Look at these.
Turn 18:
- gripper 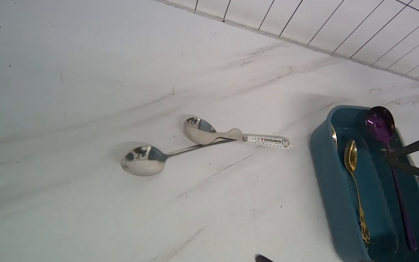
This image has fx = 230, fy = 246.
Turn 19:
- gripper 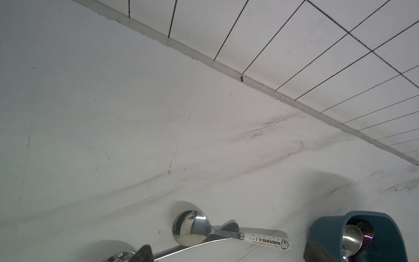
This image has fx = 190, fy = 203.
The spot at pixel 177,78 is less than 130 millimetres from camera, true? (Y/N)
N

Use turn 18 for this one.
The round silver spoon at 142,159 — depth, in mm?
~281 millimetres

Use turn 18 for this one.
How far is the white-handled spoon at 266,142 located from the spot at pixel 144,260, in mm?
~219 millimetres

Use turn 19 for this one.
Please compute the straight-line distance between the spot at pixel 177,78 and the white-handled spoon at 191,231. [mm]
~193 millimetres

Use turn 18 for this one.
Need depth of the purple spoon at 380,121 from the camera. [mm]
~333 millimetres

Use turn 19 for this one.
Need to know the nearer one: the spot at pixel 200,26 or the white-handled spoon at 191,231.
the white-handled spoon at 191,231

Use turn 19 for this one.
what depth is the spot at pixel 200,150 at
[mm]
~258 millimetres

